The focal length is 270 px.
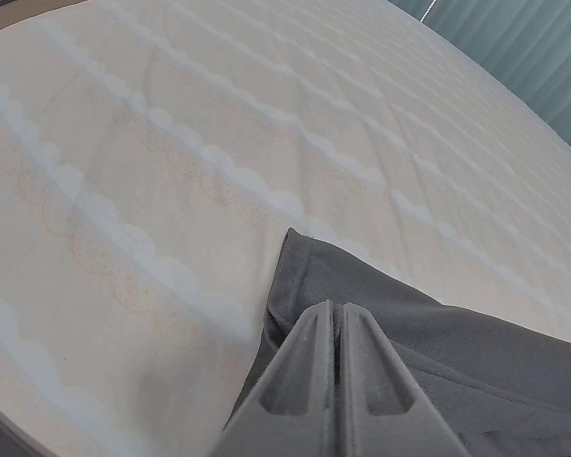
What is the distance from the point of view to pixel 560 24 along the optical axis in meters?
0.65

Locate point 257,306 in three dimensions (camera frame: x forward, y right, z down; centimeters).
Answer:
(14.5, -1.5, 4.1)

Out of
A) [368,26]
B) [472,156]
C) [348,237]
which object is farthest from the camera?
[368,26]

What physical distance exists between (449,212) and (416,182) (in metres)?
0.04

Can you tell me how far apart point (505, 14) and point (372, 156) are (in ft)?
4.96

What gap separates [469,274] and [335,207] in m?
0.14

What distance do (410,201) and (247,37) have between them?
0.27m

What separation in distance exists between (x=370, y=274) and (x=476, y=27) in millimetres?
1581

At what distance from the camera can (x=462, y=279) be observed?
0.653 feet

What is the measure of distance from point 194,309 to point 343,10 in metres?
0.67

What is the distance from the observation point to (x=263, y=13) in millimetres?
332

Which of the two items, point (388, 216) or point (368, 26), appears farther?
point (368, 26)

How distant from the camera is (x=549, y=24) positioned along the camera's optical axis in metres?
0.69

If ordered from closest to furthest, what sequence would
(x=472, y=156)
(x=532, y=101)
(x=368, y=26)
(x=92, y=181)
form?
(x=92, y=181)
(x=472, y=156)
(x=368, y=26)
(x=532, y=101)

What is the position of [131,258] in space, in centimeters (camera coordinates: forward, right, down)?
(13.5, -8.0, 1.8)

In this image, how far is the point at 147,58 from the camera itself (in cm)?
20.8

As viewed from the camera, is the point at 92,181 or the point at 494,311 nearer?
the point at 92,181

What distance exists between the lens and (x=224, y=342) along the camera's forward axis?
0.432 feet

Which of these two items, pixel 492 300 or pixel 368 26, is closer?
pixel 492 300

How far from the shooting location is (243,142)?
0.20 metres

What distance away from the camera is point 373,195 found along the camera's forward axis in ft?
0.70

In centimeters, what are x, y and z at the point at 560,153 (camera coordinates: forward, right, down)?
(61.2, 95.1, -21.5)

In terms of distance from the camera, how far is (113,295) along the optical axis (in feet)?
0.41
